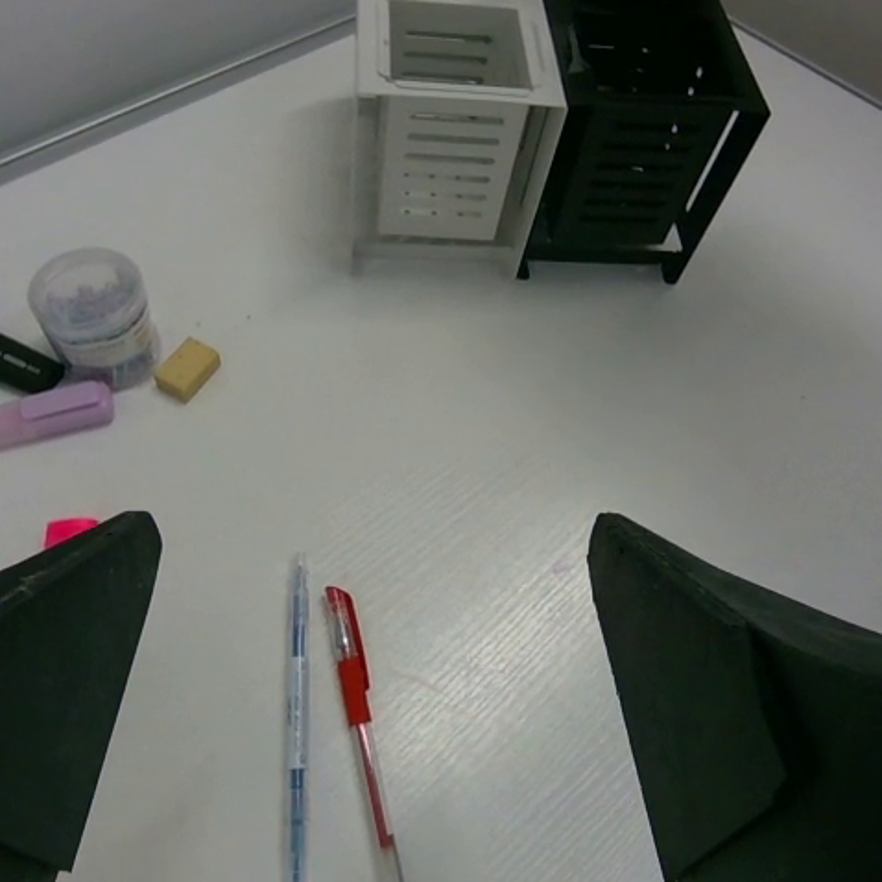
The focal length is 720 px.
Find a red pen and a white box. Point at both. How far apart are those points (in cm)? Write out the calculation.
Red pen: pixel (342, 609), depth ≈ 34.6 cm
White box: pixel (460, 102), depth ≈ 36.0 cm
Gap in the image plane ≈ 25.8 cm
Depth gap = 36.0 - 34.6 = 1.4 cm
Distance = sqrt(gap in the image plane^2 + depth gap^2) = sqrt(25.8^2 + 1.4^2) = 25.8 cm
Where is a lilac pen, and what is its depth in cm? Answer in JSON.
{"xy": [67, 410], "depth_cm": 38.3}
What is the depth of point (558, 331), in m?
0.45
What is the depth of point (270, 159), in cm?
51.5
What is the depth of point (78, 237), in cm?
46.6
